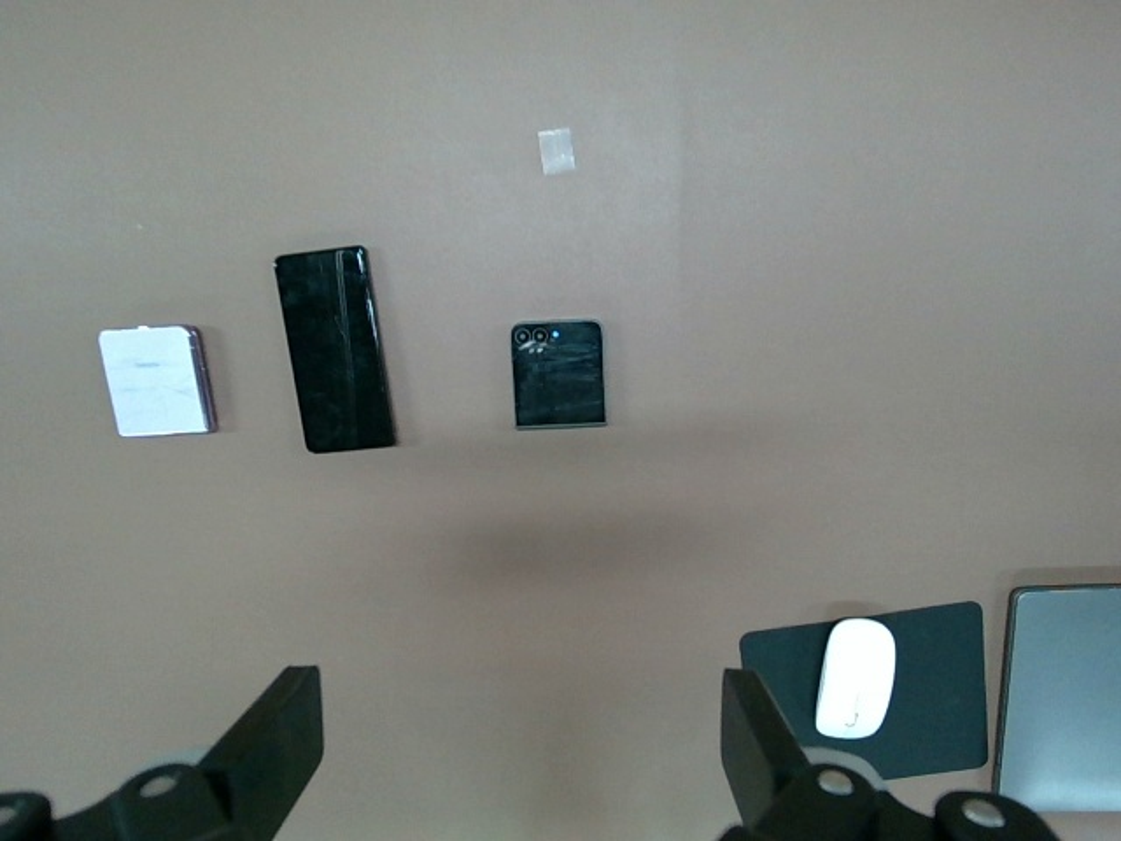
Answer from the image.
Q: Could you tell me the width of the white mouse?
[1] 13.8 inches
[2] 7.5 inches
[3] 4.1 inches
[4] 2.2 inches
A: 4
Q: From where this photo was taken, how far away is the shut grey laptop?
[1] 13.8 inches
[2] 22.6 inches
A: 2
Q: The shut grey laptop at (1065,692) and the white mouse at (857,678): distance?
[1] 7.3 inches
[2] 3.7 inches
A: 1
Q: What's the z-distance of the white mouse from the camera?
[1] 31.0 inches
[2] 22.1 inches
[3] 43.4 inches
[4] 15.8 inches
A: 2
